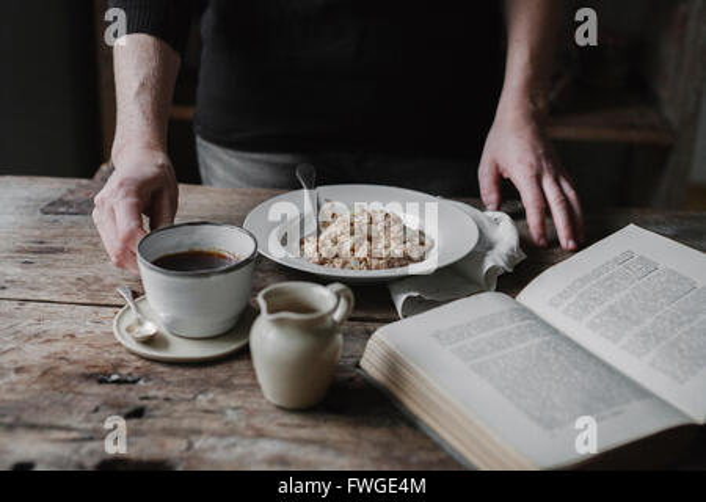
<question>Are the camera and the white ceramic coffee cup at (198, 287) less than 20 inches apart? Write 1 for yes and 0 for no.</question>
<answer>0</answer>
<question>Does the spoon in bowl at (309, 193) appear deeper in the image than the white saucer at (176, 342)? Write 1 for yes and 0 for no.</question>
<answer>1</answer>
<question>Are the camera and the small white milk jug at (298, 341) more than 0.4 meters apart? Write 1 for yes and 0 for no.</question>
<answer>1</answer>
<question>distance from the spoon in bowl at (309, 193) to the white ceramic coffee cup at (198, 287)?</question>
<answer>About 33.4 centimeters.</answer>
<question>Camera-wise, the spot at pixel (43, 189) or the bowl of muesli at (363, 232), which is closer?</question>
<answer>The bowl of muesli at (363, 232).</answer>
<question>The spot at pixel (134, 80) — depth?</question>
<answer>About 113.3 centimeters.</answer>
